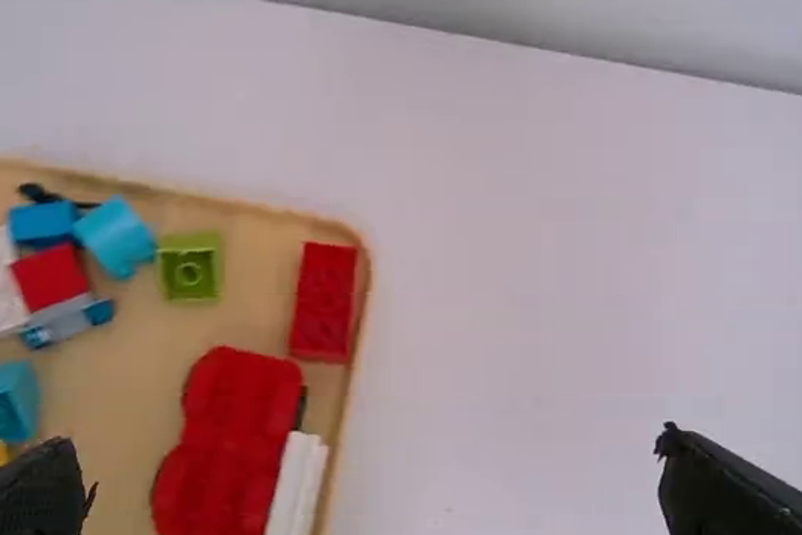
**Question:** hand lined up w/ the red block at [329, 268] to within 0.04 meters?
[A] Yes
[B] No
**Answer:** B

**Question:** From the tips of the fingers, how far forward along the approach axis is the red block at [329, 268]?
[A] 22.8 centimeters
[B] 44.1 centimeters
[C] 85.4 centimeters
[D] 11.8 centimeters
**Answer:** A

